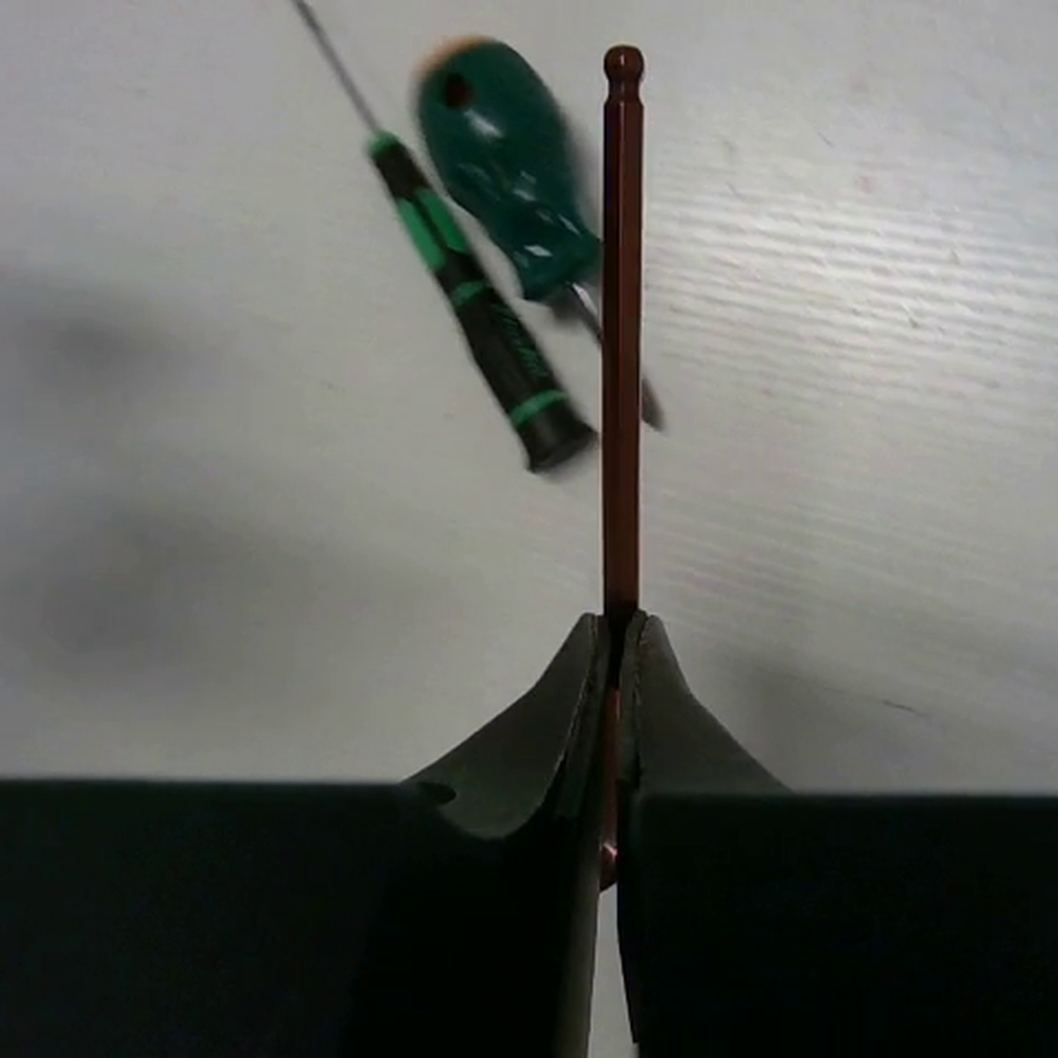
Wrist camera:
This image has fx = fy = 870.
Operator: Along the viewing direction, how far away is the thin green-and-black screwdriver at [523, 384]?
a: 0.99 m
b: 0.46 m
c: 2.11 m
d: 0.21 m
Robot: d: 0.21 m
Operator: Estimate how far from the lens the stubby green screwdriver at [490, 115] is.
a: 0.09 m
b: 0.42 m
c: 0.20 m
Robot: c: 0.20 m
